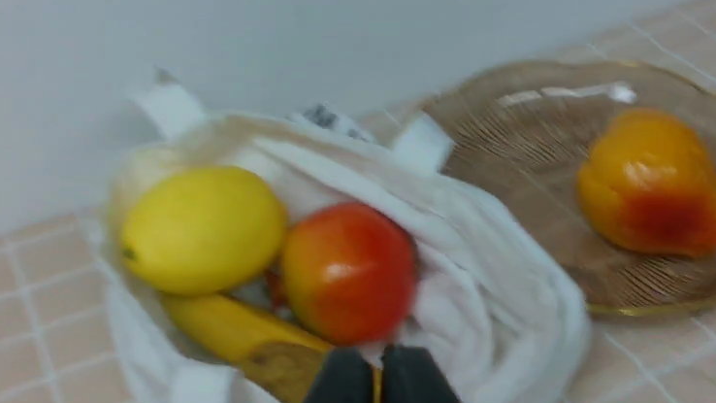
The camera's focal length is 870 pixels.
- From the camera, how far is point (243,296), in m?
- That's 0.465m.
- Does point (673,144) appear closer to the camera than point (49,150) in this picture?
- yes
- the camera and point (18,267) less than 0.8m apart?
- yes
